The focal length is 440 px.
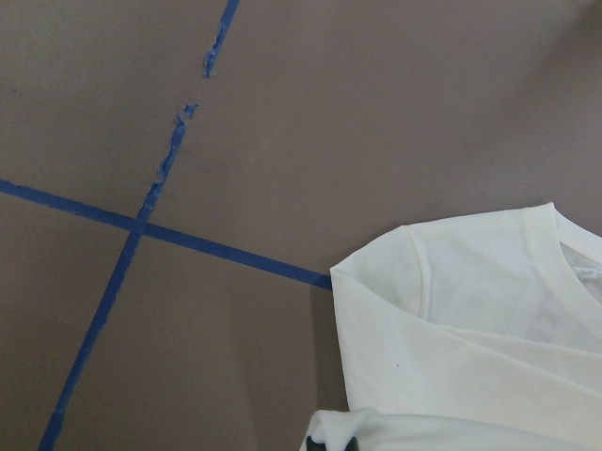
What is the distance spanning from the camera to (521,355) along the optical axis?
328 millimetres

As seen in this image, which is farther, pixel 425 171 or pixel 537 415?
pixel 425 171

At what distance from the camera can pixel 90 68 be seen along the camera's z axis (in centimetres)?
37.7

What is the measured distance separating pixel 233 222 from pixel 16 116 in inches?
7.90

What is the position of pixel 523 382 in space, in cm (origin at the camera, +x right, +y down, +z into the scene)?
(16.4, 11.4, 32.2)

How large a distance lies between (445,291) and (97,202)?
0.918 feet

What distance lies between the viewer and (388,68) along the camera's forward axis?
0.40m

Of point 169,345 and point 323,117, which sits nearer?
point 169,345

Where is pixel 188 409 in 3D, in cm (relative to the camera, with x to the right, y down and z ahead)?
(-7.8, 12.5, 30.1)

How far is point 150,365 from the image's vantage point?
12.12 inches

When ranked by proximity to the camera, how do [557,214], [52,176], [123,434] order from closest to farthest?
[123,434], [52,176], [557,214]

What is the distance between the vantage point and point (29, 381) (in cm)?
29.8

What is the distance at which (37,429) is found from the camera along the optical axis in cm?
28.9

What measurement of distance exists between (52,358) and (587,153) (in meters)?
0.47

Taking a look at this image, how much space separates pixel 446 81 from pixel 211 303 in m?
0.29

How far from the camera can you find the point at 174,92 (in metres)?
0.38

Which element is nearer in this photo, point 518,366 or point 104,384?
point 104,384

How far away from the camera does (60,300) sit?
316 mm

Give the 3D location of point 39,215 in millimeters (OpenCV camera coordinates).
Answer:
(-201, -10, 335)

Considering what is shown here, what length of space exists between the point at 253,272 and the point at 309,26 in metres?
0.24

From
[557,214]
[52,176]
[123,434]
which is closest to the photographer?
[123,434]

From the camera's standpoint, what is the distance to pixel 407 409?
12.18 inches

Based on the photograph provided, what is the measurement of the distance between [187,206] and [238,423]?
0.542 feet
